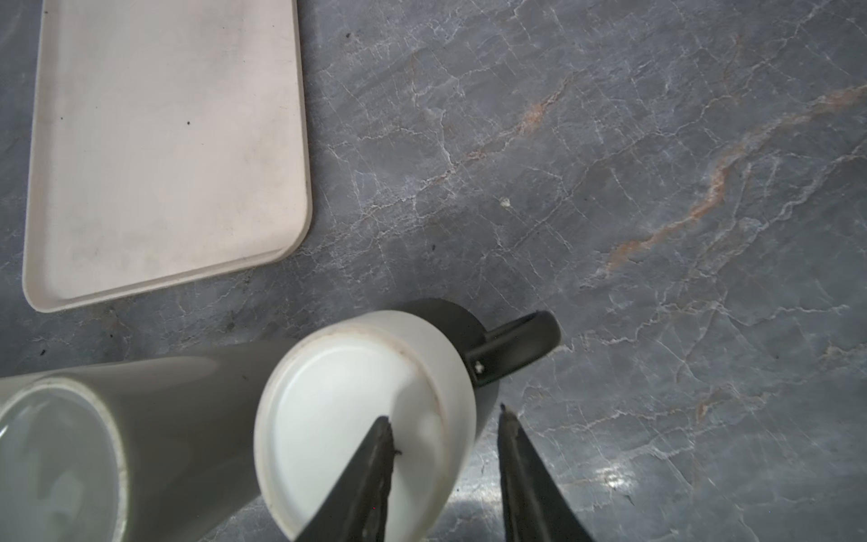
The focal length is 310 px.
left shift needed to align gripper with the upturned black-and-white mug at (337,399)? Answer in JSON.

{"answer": true}

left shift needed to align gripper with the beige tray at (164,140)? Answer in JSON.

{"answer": true}

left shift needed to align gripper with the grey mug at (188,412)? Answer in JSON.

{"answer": true}

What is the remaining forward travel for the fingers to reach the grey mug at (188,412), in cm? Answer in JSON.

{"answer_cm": 2.9}

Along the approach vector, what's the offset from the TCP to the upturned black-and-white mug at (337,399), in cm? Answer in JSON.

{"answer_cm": 0.8}

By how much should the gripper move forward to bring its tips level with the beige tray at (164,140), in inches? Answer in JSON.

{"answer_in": 8.5}

